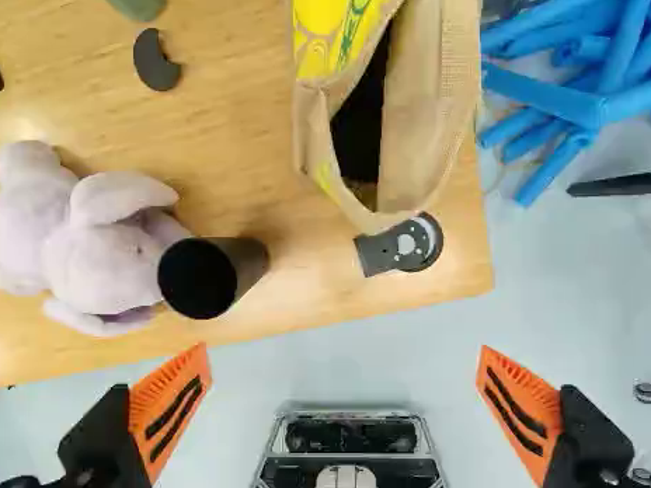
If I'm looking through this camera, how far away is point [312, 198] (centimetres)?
51.1 centimetres.
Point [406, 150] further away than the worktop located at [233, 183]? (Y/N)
N.
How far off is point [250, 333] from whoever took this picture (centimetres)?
53.3 centimetres.
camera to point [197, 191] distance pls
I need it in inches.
20.7 inches.
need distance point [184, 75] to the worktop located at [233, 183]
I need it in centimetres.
16.1 centimetres.
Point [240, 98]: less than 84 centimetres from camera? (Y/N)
Y.
